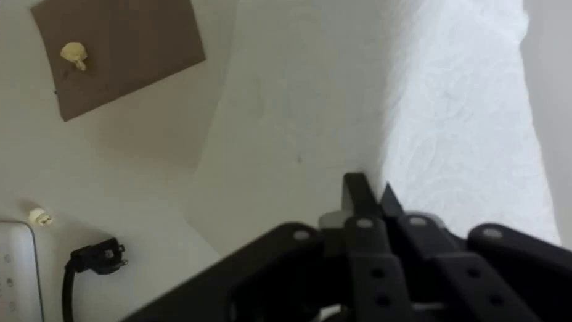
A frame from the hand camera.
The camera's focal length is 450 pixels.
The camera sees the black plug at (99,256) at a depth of 14.9 inches.
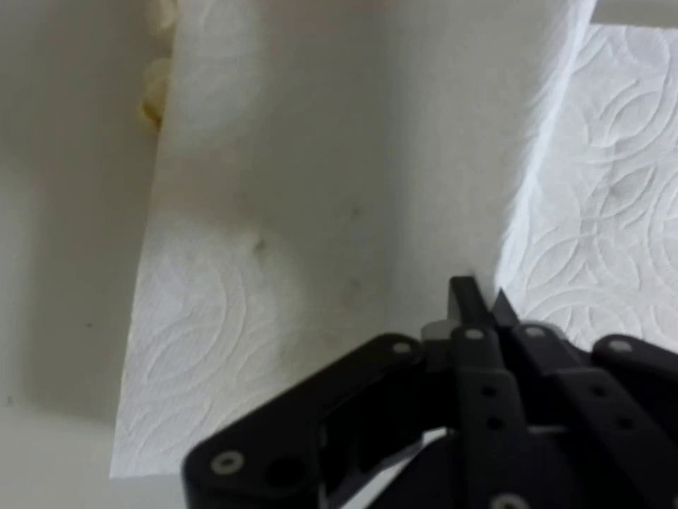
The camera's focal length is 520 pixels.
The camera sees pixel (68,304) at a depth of 6.9 inches.
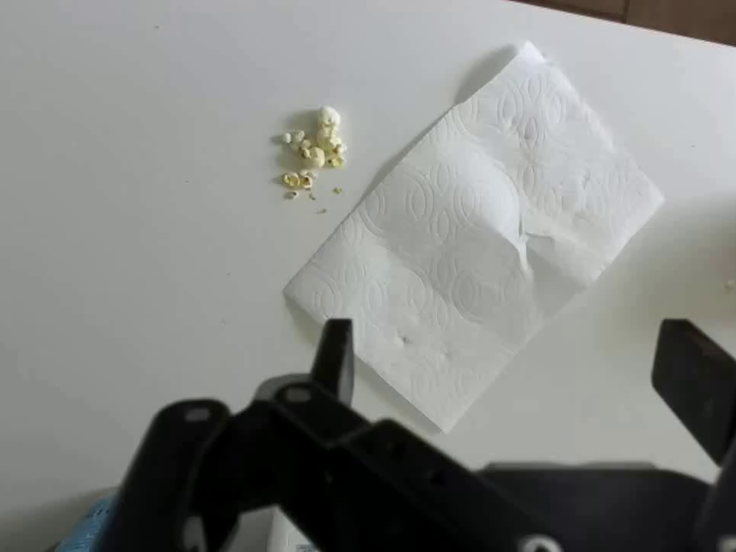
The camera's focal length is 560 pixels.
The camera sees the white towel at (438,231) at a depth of 17.6 inches.
